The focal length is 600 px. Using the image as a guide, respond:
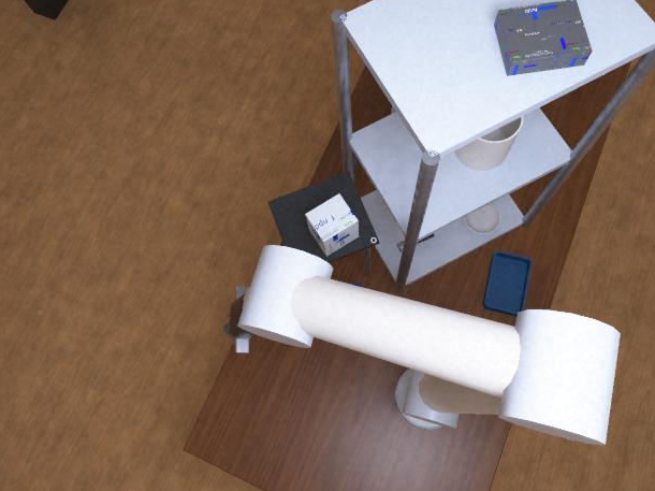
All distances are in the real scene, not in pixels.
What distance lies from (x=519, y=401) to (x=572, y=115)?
1.016 meters

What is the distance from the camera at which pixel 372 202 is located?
134.1 centimetres

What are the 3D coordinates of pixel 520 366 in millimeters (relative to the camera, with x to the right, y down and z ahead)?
(182, 114, 577)

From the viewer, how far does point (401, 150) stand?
1025 mm

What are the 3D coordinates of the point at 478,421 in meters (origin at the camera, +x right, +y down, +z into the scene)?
(0.298, 0.347, 1.209)

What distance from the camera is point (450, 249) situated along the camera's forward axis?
129.8 cm

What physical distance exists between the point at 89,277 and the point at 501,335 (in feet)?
5.525

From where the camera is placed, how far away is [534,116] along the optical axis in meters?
1.030

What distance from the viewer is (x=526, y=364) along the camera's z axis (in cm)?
57.2

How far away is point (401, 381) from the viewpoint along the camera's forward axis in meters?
1.205

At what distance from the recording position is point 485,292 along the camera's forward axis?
126.5 centimetres

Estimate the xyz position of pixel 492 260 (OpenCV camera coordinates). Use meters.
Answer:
(0.348, 0.031, 1.283)

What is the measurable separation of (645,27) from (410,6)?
274 millimetres

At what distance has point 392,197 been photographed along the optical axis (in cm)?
100.1

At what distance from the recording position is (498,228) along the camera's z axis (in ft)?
4.286
